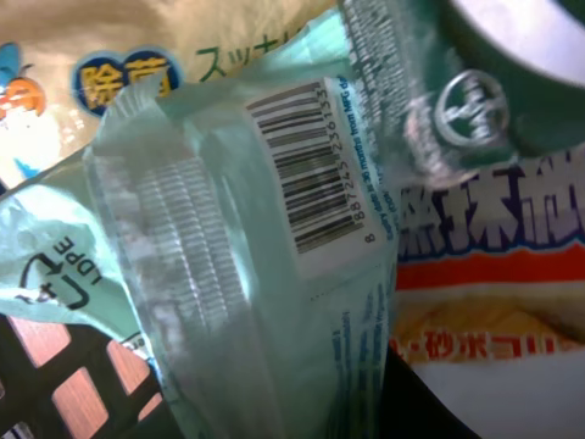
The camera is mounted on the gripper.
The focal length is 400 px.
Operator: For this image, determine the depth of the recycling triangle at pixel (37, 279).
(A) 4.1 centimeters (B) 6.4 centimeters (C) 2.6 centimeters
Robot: (B) 6.4 centimeters
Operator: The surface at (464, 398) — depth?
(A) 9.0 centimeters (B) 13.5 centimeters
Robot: (B) 13.5 centimeters
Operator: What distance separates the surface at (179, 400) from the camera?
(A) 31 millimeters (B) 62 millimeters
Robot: (B) 62 millimeters
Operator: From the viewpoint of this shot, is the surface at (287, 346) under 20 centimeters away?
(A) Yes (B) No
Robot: (A) Yes
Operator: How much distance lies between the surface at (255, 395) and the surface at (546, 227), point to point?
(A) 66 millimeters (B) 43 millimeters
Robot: (A) 66 millimeters
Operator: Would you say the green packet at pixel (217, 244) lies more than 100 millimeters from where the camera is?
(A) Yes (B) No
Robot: (B) No
